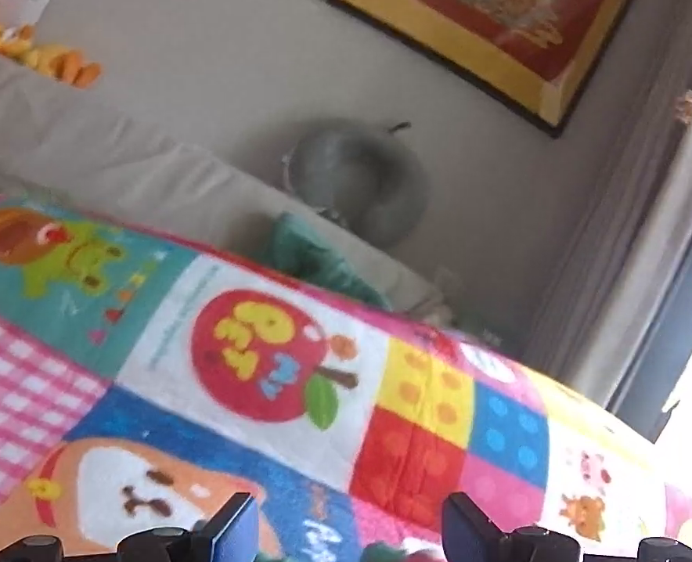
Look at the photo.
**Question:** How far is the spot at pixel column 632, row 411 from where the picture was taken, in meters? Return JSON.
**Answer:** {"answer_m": 1.184}

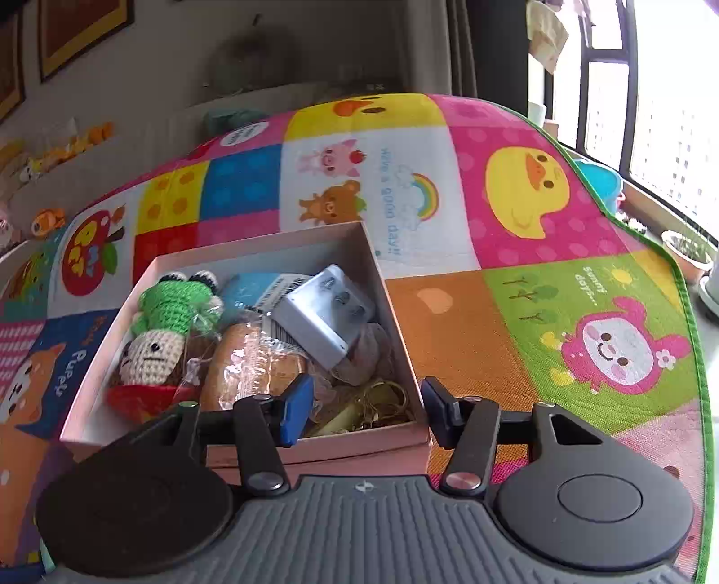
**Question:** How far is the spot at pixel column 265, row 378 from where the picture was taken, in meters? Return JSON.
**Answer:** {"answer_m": 0.165}

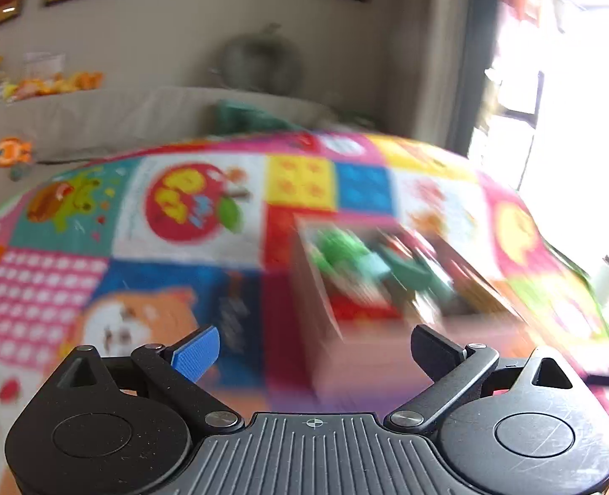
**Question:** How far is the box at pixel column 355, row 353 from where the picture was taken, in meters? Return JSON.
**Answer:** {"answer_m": 0.206}

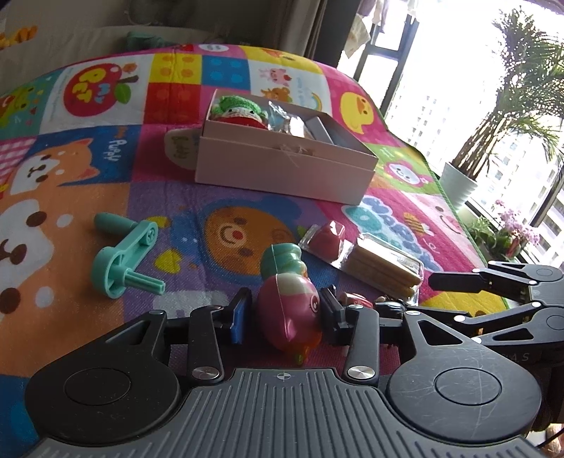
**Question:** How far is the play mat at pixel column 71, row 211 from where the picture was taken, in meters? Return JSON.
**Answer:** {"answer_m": 0.177}

